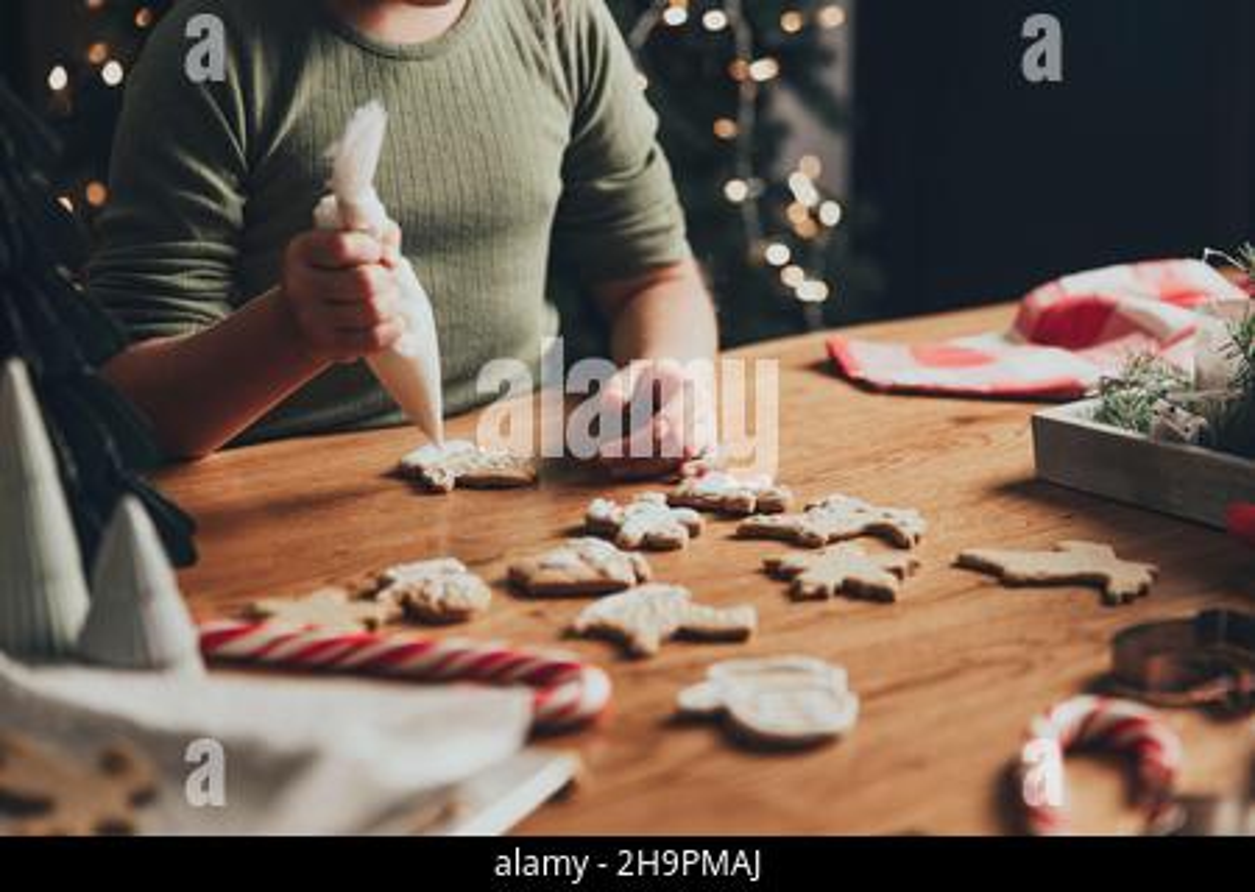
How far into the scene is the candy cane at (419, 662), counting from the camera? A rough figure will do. 35 in
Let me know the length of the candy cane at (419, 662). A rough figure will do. 6 in
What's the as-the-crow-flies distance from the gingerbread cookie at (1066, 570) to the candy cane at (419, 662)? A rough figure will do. 10 in
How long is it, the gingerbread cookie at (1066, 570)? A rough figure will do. 3 in
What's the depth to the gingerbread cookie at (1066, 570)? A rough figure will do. 39 in
